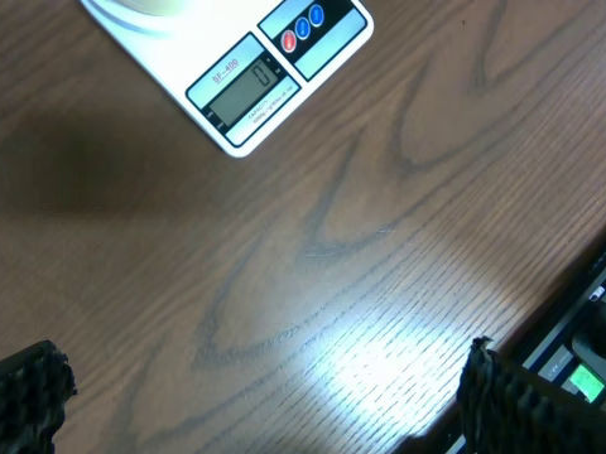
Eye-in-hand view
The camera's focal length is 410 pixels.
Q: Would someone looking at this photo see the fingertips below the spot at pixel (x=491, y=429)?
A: No.
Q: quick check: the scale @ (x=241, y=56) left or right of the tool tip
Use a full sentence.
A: Relative to the end effector, the scale @ (x=241, y=56) falls on the left.
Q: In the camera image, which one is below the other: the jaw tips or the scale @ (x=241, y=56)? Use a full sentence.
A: The jaw tips appear below the scale @ (x=241, y=56) in the camera image.
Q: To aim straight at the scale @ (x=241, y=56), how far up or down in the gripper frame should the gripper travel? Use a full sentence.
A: To line the gripper up with the scale @ (x=241, y=56) in its own frame, it must move 5.3cm up.
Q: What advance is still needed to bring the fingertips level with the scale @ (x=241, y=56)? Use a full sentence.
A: The scale @ (x=241, y=56) lies ahead of the gripper tips, along the gripper axis, by 25.0cm.
